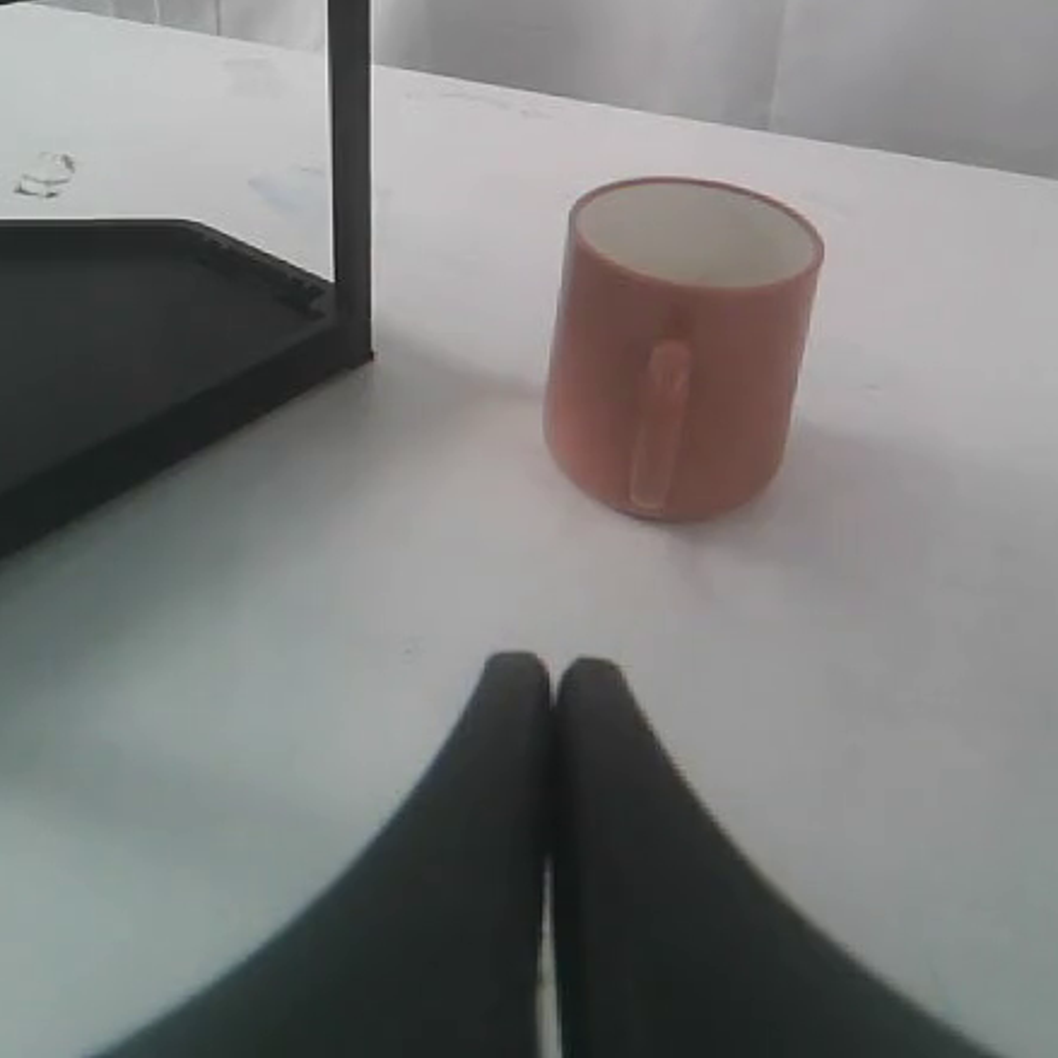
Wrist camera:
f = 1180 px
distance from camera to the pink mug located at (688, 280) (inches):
13.6
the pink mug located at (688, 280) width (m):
0.079
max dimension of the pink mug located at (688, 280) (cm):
11.4
